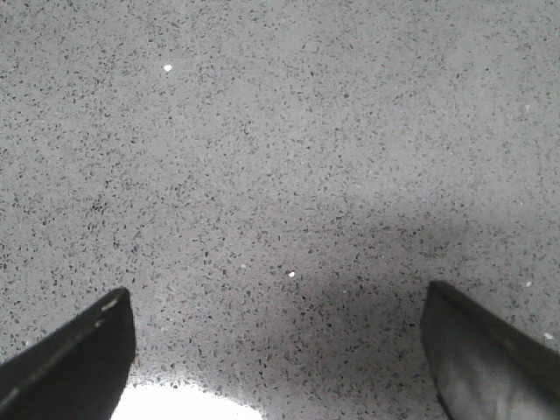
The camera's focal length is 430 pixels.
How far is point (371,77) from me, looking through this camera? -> Around 284 millimetres.
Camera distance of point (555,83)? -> 282 millimetres from the camera.
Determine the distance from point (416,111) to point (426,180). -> I get 47 millimetres.
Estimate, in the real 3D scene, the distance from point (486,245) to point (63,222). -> Straight line: 249 millimetres.
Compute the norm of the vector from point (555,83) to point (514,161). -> Roughly 64 millimetres in a straight line.
